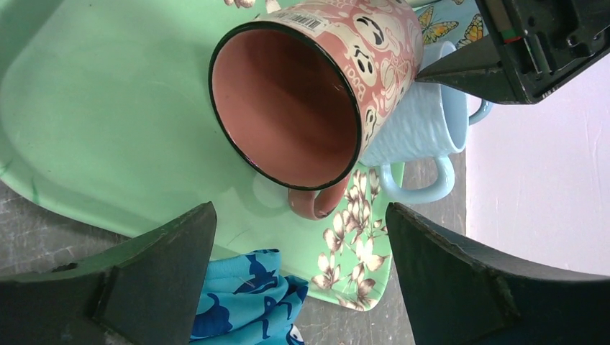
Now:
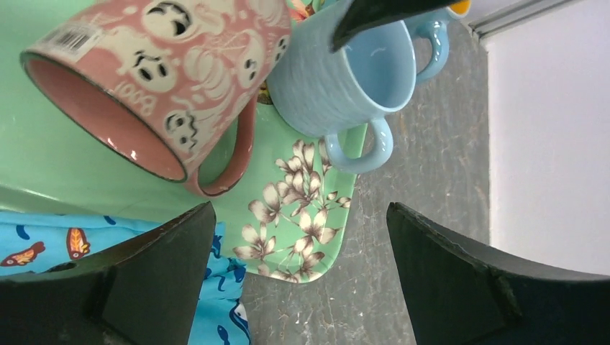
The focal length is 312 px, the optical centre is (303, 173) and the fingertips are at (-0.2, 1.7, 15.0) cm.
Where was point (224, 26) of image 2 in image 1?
[399, 51]
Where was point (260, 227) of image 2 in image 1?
[330, 255]
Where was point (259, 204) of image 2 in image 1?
[330, 233]
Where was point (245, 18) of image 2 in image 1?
[408, 51]
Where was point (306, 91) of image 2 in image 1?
[388, 127]
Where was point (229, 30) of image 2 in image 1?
[401, 56]
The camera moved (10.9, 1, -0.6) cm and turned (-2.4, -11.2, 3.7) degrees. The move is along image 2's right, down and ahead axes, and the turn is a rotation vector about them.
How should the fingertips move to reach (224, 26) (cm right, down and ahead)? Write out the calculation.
In image 1: (399, 51)
Lens distortion: small
Without the rotation = (399, 51) rotated by (2.4, 11.2, -3.7) degrees = (464, 16)
Parallax in x = 464 − 224 = 240 px
Pixels from centre = 464 − 303 = 161 px
Depth = (focal length × move right − pixels from centre × move ahead) ÷ parallax = (312 × 10.9 − 161 × (-0.6)) ÷ 240 = (3400.8 − (-96.6)) ÷ 240 = 3497.4 ÷ 240 = 14.6 cm
Right of the camera = (x − centre x) × depth ÷ focal length = (224 − 303) × 14.6 ÷ 312 = -3.7 cm
Down from the camera = (y − centre y) × depth ÷ focal length = (26 − 173) × 14.6 ÷ 312 = -6.9 cm
Offset = (right, down, depth) − fingertips = (-3.7, -6.9, 14.6) − (-0.2, 1.7, 15.0) = (-3.5, -8.6, -0.4) cm
Between the fingers? no
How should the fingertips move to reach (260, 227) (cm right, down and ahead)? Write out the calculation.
In image 1: (330, 255)
Lens distortion: small
Without the rotation = (330, 255) rotated by (2.4, 11.2, -3.7) degrees = (398, 240)
Parallax in x = 398 − 260 = 138 px
Pixels from centre = 398 − 303 = 95 px
Depth = (focal length × move right − pixels from centre × move ahead) ÷ parallax = (312 × 10.9 − 95 × (-0.6)) ÷ 138 = (3400.8 − (-57)) ÷ 138 = 3457.8 ÷ 138 = 25.1 cm
Right of the camera = (x − centre x) × depth ÷ focal length = (260 − 303) × 25.1 ÷ 312 = -3.5 cm
Down from the camera = (y − centre y) × depth ÷ focal length = (227 − 173) × 25.1 ÷ 312 = 4.3 cm
Offset = (right, down, depth) − fingertips = (-3.5, 4.3, 25.1) − (-0.2, 1.7, 15.0) = (-3.3, 2.6, 10.1) cm
Between the fingers? no
